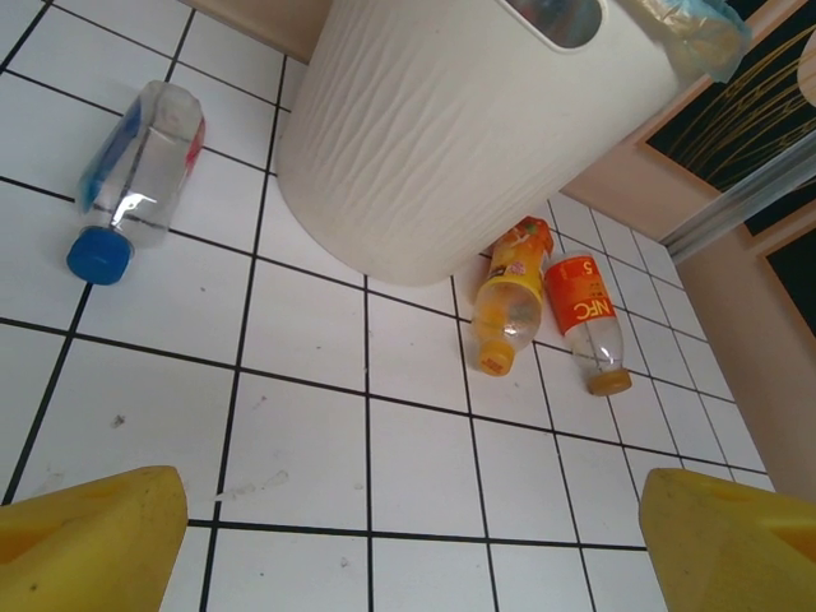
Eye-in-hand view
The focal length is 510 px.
If you ran a tape measure from the lens to each object, which of the yellow-labelled bottle at pixel (510, 300) or the blue cap at pixel (100, 256) would give the larger reading?

the yellow-labelled bottle

With depth measured from the camera, does `depth(the yellow-labelled bottle at pixel (510, 300)) > depth(the blue cap at pixel (100, 256))` hold?

yes

To reach the yellow-labelled bottle at pixel (510, 300) starting at the blue cap at pixel (100, 256), which would be the wrong way to move in the image, left or right?

left

If this photo were mirrored top-to-bottom, would the blue cap at pixel (100, 256) appear on the left or right of the yellow-labelled bottle at pixel (510, 300)?

left

